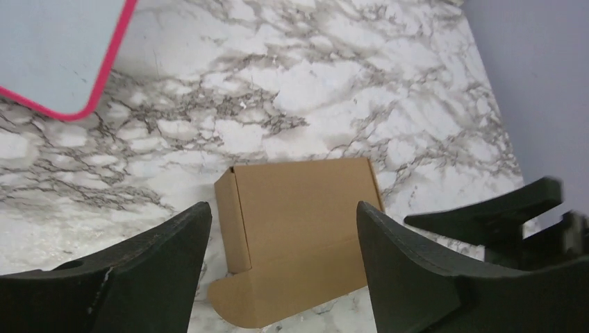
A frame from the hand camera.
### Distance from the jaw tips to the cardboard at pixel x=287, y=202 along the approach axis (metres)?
0.081

